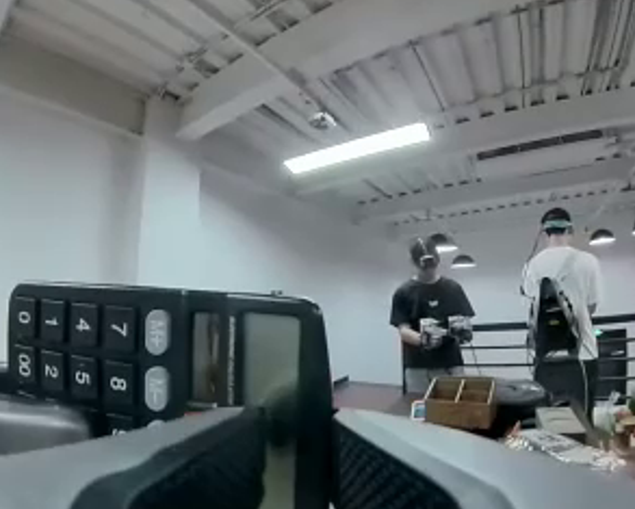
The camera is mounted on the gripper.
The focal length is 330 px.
Tell me the distance from the viewpoint to the calculator seen at (139, 356). Give it in feet. Just the number. 0.4
Range to pixel (297, 202)? Give it in feet. Just the number. 14.2
Which sits in front relative to the camera, pixel (339, 237) or pixel (354, 102)? pixel (354, 102)
Estimate the camera's range to pixel (228, 237). Give it in feet. Just the number. 11.0
Camera distance of pixel (269, 55)? Give it in feet. Just the number. 6.5
camera to pixel (551, 232) longer than camera to pixel (55, 423)? Write 1 for yes and 0 for no. 1
